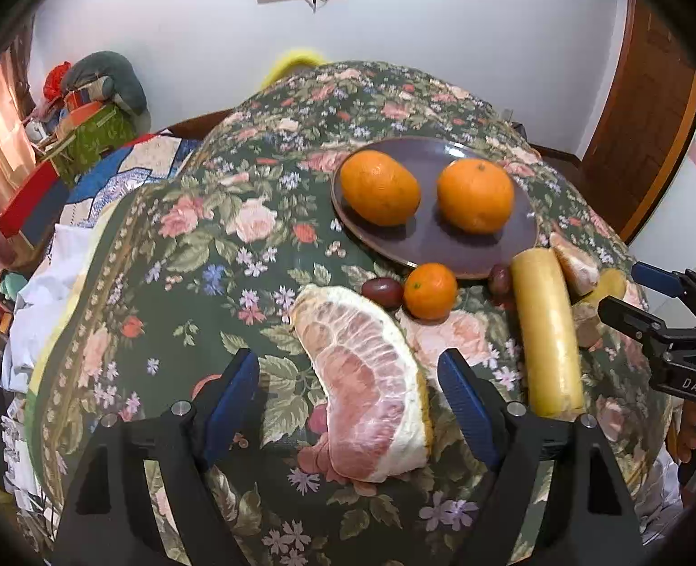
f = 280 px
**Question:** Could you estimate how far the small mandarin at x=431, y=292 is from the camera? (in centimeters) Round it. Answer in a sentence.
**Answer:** Seen from the camera, the small mandarin at x=431, y=292 lies at a depth of 15 centimeters.

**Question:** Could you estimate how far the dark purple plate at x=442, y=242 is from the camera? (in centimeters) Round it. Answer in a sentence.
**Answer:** Seen from the camera, the dark purple plate at x=442, y=242 lies at a depth of 21 centimeters.

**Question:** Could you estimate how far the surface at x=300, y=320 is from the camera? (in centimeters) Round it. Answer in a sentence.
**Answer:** Seen from the camera, the surface at x=300, y=320 lies at a depth of 16 centimeters.

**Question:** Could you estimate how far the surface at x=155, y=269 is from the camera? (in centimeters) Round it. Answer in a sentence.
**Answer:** Seen from the camera, the surface at x=155, y=269 lies at a depth of 18 centimeters.

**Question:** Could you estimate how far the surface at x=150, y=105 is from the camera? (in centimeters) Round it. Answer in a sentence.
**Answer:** Seen from the camera, the surface at x=150, y=105 lies at a depth of 101 centimeters.

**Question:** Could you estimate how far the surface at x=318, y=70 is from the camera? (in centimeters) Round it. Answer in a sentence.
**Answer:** Seen from the camera, the surface at x=318, y=70 lies at a depth of 49 centimeters.

